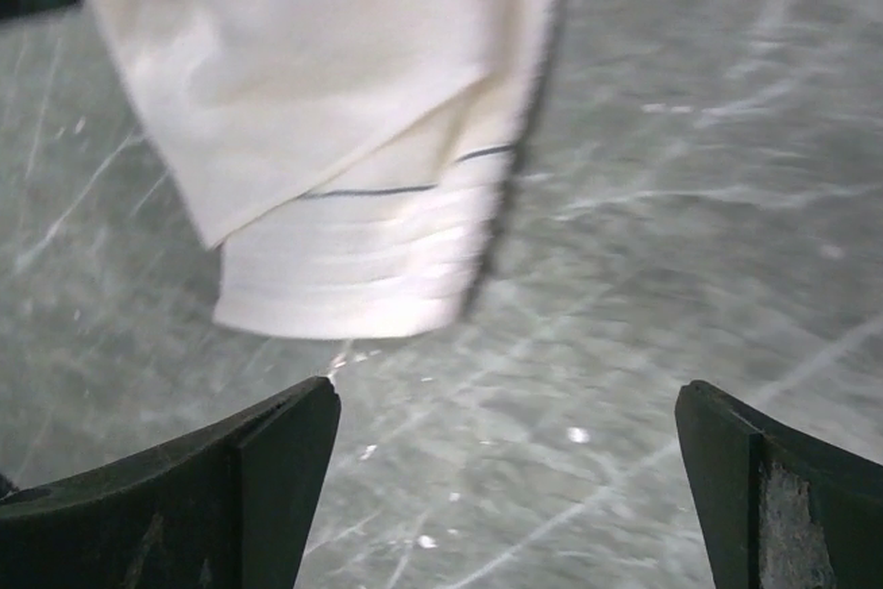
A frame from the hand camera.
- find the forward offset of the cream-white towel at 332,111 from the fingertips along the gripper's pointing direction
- Approximately 0.166 metres.
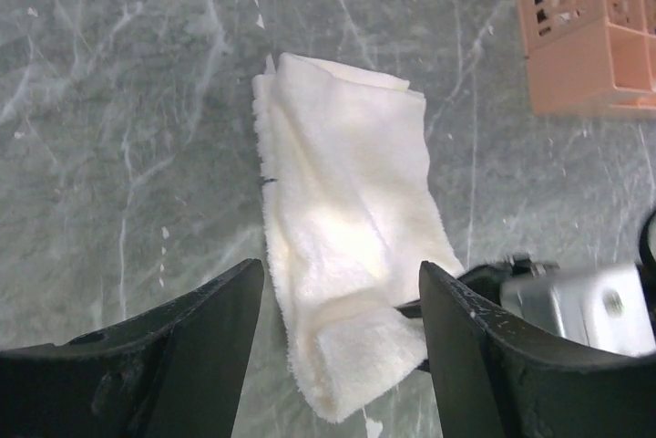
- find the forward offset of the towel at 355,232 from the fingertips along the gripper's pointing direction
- Approximately 0.094 metres.
